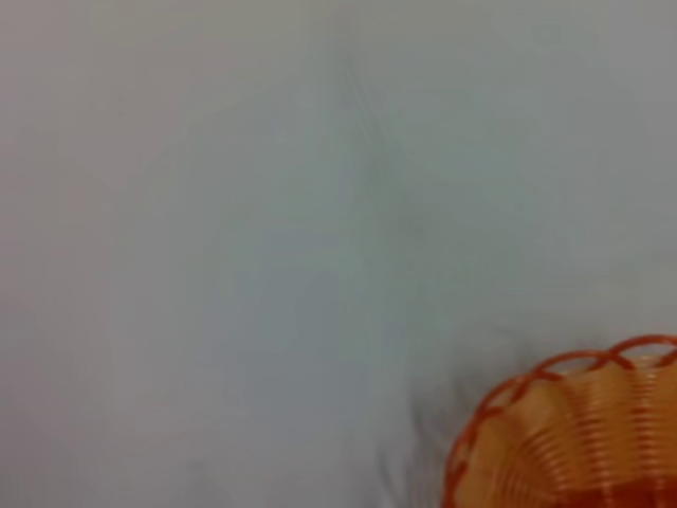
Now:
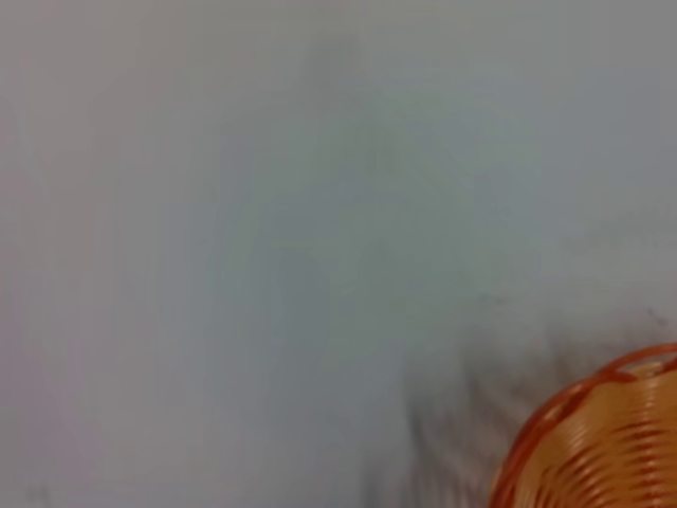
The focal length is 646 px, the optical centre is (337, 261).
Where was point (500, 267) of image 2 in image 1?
[474, 295]
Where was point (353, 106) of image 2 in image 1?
[368, 189]
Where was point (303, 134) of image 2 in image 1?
[334, 211]
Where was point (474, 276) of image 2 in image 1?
[455, 303]
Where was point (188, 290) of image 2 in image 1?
[260, 319]
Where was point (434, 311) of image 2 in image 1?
[426, 328]
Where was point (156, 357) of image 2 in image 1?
[240, 363]
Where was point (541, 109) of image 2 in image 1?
[502, 183]
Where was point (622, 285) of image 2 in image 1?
[563, 305]
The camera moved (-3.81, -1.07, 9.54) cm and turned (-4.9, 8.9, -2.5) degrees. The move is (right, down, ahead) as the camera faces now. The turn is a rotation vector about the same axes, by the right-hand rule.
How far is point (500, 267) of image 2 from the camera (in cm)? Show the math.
Match in image 1: (474, 295)
Lens distortion: small
Without the rotation = (474, 295) rotated by (4.9, -8.9, 2.5) degrees = (371, 243)
Shift in x = 371 - 500 = -129 px
Pixels from centre = 371 - 337 = 34 px
Depth = (focal length * move right - pixels from centre * move ahead) / shift = (646 * (-3.81) - 34 * 9.54) / (-129) = (-2461.26 - 324.36) / (-129) = -2785.62 / (-129) = 21.6 cm
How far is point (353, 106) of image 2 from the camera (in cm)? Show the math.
Match in image 1: (368, 189)
Lens distortion: small
Without the rotation = (368, 189) rotated by (4.9, -8.9, 2.5) degrees = (271, 131)
Shift in x = 271 - 353 = -82 px
Pixels from centre = 271 - 337 = -66 px
Depth = (focal length * move right - pixels from centre * move ahead) / shift = (646 * (-3.81) - (-66) * 9.54) / (-82) = (-2461.26 - (-629.64)) / (-82) = -1831.62 / (-82) = 22.3 cm
